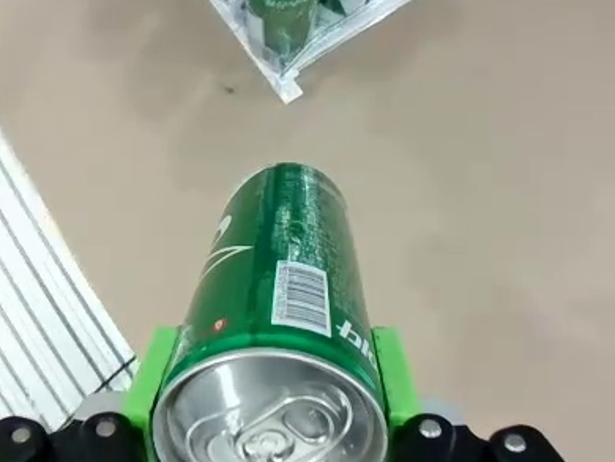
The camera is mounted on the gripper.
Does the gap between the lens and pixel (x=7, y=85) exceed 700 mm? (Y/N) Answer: N
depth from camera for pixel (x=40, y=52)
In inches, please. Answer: 17.5
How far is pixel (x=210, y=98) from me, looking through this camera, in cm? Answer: 45.2
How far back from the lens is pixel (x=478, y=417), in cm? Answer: 45.5
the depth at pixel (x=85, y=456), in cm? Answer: 9.5
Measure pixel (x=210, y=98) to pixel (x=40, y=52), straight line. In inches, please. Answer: 6.4
